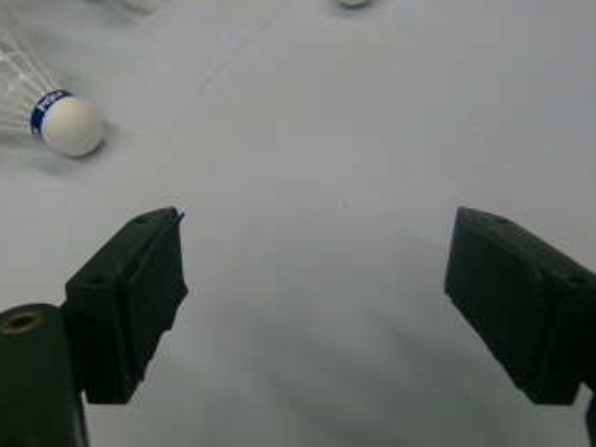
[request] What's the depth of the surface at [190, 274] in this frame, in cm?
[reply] 13.9 centimeters or so.
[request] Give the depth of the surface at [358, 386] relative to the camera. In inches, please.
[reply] About 4.4 inches from the camera.
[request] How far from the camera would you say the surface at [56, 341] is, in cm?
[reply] The camera is 5.7 centimeters from the surface at [56, 341].
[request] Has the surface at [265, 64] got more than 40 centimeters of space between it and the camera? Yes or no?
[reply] no
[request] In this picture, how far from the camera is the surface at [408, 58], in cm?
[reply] Maybe 20.1 centimeters.
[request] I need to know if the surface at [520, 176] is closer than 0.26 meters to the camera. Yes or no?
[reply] yes
